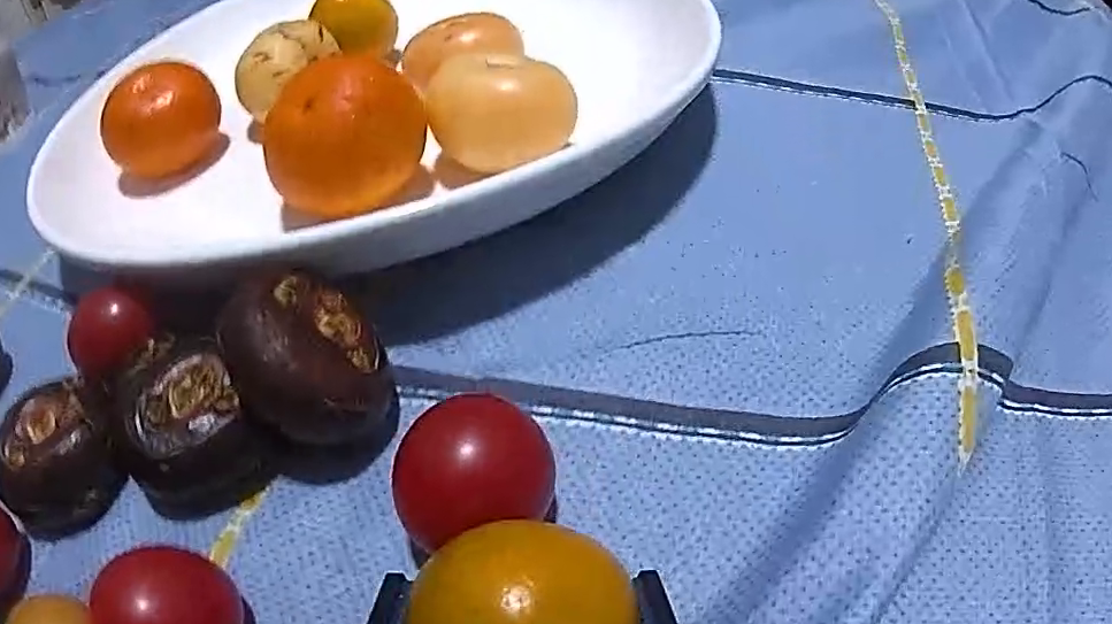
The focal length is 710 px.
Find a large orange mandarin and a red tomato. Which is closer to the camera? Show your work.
Large orange mandarin: pixel (344, 132), depth: about 16.7 cm
Red tomato: pixel (472, 459), depth: about 12.2 cm
Depths: 12.2 < 16.7
Closer: red tomato
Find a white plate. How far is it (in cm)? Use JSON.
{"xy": [624, 23], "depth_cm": 24.8}
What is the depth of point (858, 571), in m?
0.110
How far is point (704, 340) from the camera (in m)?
0.166
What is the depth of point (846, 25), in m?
0.270
